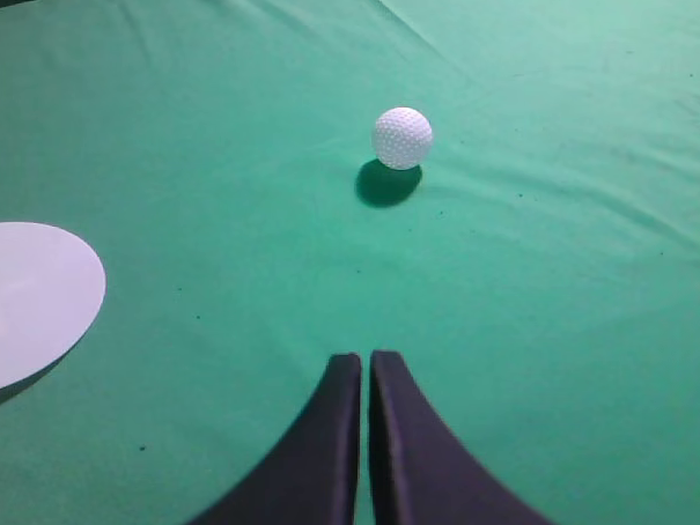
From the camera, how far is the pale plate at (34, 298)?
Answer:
Roughly 12.4 in.
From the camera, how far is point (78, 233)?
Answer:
Roughly 14.0 in.
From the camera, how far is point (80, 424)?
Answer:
Roughly 10.7 in.
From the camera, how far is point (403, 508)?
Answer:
Roughly 2.7 in.
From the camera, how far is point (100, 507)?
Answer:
Roughly 9.7 in.
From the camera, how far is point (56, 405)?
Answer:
Roughly 11.0 in.
